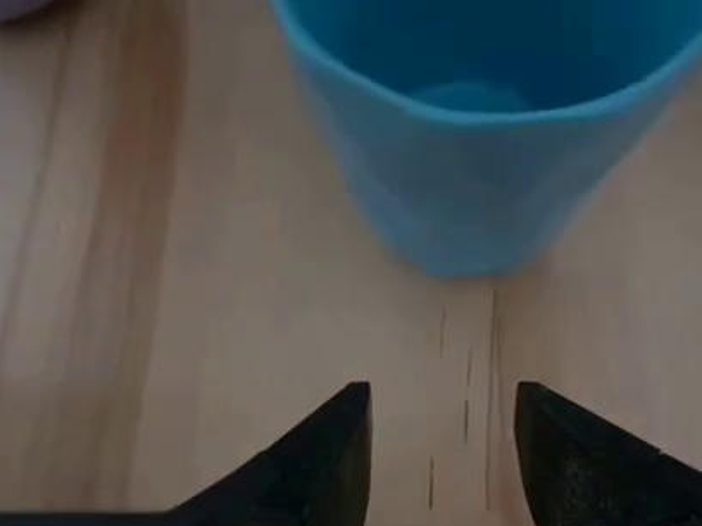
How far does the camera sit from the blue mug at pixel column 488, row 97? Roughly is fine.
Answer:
About 0.19 m.
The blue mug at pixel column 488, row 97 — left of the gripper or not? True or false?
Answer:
false
